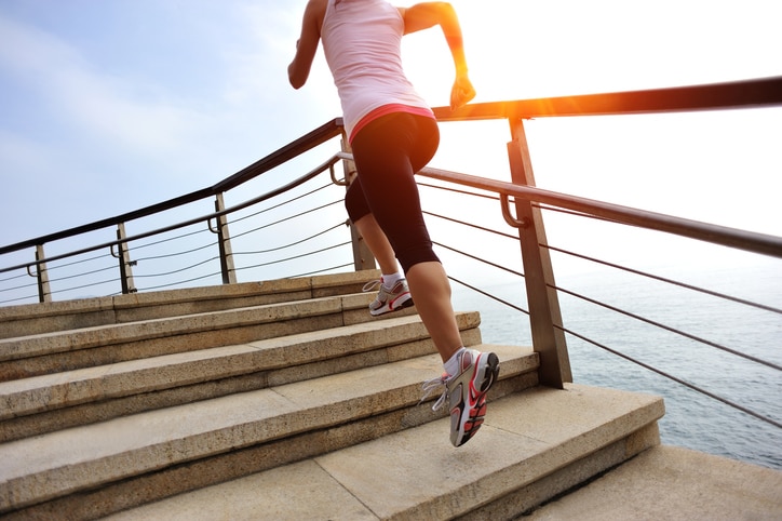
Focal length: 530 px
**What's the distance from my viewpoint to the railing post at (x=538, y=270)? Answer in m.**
Approximately 1.978 metres.

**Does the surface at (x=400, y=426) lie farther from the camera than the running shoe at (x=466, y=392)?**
Yes.

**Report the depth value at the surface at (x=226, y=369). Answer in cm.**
Approximately 186.4 centimetres.

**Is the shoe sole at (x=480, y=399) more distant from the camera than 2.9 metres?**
No.

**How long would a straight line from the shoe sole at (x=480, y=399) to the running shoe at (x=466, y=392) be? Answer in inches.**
Approximately 1.6 inches.

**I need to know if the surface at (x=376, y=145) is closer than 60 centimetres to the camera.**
No.

